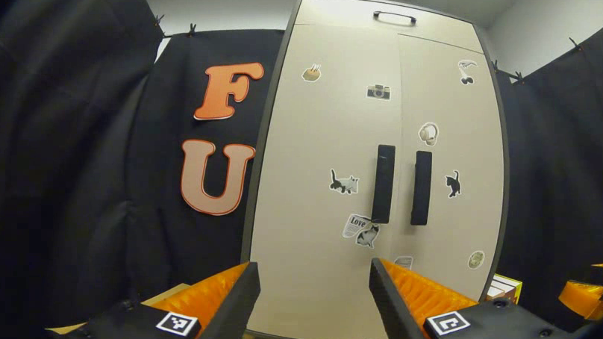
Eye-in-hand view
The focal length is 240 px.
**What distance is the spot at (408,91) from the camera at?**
about 41.6cm

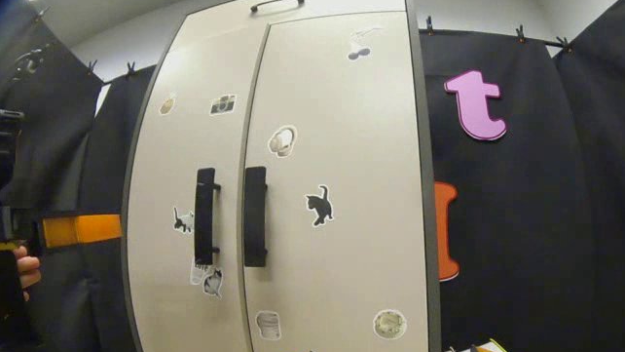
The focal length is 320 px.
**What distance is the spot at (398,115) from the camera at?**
about 42.0cm

